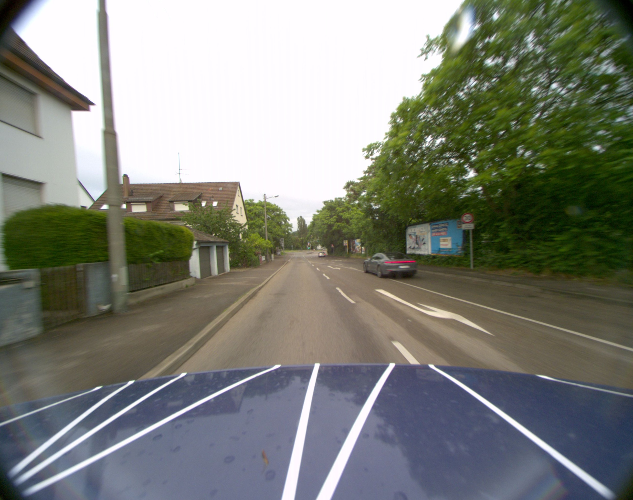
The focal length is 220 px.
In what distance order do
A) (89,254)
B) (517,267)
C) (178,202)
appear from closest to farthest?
(89,254) < (517,267) < (178,202)

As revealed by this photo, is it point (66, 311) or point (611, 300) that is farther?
point (611, 300)

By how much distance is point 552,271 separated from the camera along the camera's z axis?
28.3 feet

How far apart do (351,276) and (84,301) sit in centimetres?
1183

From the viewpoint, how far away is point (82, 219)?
5.04 m

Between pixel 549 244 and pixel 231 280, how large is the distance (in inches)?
594

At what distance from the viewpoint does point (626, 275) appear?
7.17m

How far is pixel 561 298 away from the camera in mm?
6829

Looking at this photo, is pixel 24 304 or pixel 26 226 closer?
pixel 24 304

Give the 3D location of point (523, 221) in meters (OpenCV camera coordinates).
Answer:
(9.41, -1.44, 10.15)

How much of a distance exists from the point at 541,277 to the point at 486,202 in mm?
6005

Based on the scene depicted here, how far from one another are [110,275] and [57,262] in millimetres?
1015

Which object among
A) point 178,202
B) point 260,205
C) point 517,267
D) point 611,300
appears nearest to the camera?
point 611,300

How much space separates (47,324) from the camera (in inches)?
166

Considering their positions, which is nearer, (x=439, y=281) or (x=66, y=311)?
(x=66, y=311)

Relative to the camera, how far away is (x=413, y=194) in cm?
1434

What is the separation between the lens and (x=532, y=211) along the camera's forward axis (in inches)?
334

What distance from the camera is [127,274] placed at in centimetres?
619

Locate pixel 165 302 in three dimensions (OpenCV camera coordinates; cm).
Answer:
(-478, 157, 700)

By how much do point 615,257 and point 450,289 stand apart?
15.7 ft

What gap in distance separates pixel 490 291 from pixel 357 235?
1162 inches

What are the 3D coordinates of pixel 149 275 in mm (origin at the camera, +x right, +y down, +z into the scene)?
(-5388, 717, 7106)

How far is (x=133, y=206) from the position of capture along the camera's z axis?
27.3 metres
